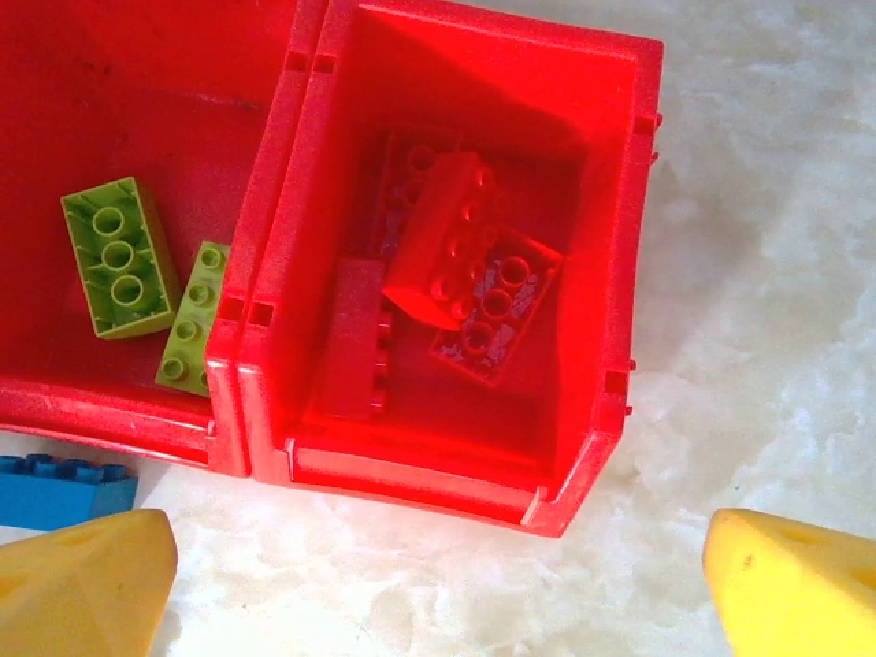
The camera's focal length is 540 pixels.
Query: Is the red studded plastic brick at 435,270 the wrong answer to 'which is more to the left in this image, the red studded plastic brick at 435,270 or the lime green lego at 117,236?'
Result: yes
Query: Suppose a toy car drives from the blue lego at 47,493 straight to the photo's left side. Does it have to cross the middle of the photo?
Result: no
Query: Of the red studded plastic brick at 435,270 or the lime green lego at 117,236, which one would someone be wrong to call the one on the left in this photo?
Result: the red studded plastic brick
